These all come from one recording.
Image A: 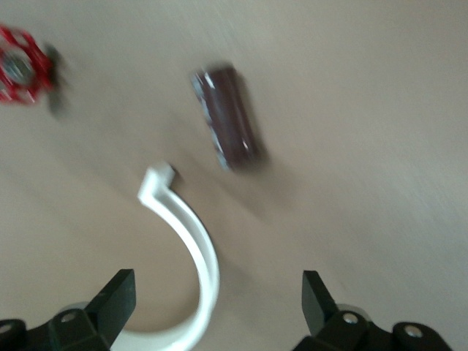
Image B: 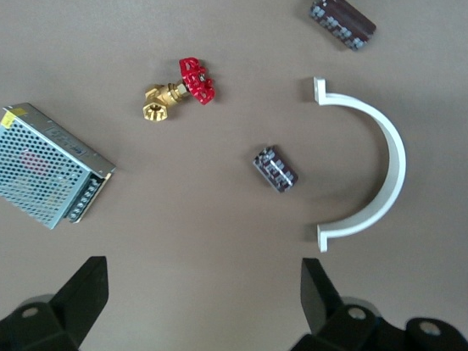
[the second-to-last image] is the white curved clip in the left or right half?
Left
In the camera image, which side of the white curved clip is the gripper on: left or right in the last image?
Left
